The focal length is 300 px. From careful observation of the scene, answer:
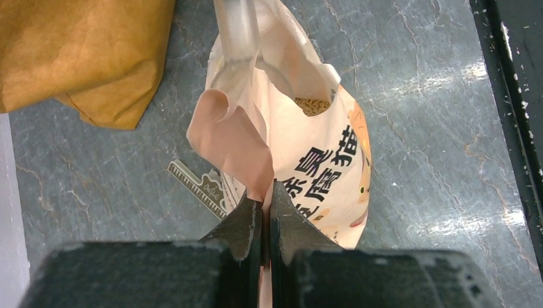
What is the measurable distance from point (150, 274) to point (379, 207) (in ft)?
1.186

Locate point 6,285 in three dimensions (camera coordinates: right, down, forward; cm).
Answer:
(-41.5, 20.5, 46.9)

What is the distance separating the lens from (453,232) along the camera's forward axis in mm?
341

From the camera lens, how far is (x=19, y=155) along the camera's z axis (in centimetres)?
49.7

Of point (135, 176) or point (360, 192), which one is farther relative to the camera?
point (135, 176)

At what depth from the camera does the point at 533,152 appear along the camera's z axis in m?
0.324

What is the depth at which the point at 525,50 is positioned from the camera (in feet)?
1.066

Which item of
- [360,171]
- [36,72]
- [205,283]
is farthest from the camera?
[36,72]

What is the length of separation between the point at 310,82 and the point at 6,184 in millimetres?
567

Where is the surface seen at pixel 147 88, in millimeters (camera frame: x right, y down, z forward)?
(-162, -86, 390)

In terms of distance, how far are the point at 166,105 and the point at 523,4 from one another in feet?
1.479

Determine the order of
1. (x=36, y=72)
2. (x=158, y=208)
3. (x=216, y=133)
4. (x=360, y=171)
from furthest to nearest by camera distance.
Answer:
(x=158, y=208) → (x=36, y=72) → (x=360, y=171) → (x=216, y=133)

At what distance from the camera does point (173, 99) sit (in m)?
0.429

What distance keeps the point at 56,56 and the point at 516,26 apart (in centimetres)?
48.3

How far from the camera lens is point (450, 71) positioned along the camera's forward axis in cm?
34.4

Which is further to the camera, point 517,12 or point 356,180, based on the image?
point 517,12

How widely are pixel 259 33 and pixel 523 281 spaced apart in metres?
0.380

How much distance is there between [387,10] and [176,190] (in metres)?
0.362

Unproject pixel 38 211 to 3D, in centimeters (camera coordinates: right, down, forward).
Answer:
(-37.9, 9.3, 48.5)

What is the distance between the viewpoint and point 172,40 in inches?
16.97

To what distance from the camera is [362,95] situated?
367mm

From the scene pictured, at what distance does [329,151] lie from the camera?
0.195 metres

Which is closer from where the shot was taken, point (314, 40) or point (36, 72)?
point (36, 72)
